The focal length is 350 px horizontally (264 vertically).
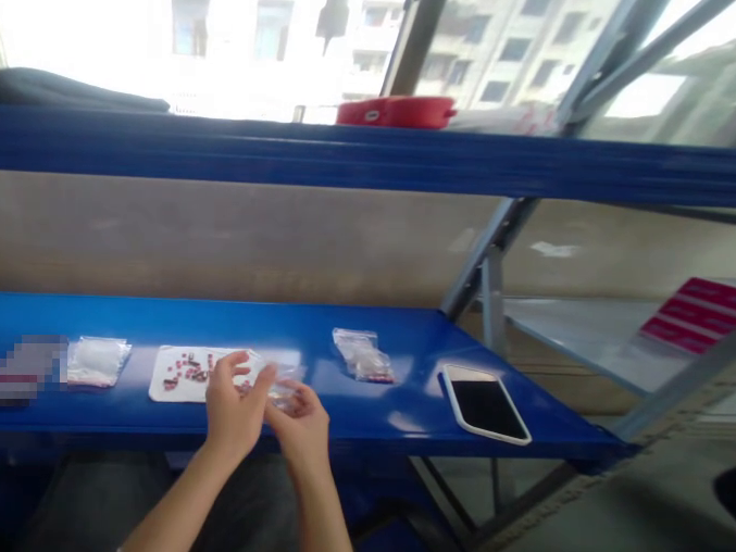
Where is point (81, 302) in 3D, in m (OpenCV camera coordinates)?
(-0.634, 0.083, 0.628)

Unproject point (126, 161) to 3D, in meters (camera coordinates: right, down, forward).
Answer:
(-0.152, -0.104, 0.190)

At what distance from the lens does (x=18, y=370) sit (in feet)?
1.113

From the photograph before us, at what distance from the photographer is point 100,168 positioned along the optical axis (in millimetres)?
185

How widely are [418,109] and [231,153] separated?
5.71 inches

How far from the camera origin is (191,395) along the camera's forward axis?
0.414 m

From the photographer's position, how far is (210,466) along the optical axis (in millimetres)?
277

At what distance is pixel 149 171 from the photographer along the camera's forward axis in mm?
196

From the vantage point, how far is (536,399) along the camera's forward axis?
0.704 m

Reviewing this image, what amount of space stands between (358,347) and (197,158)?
48.1cm

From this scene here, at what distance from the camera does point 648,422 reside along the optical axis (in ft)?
1.982

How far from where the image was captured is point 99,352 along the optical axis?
0.416 metres

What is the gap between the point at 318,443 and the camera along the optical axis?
13.84 inches

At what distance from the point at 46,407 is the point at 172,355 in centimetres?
19.2

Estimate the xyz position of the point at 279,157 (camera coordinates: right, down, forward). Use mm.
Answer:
(-55, -103, 222)
